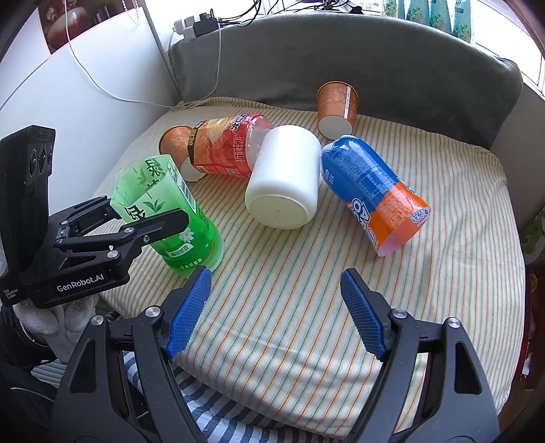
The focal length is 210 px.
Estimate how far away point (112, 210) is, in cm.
15.2
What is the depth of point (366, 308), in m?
0.078
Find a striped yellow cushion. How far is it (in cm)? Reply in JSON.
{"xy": [275, 340], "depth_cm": 15.9}
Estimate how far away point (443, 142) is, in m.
0.243
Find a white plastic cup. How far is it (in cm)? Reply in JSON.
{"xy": [281, 199], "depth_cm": 17.8}
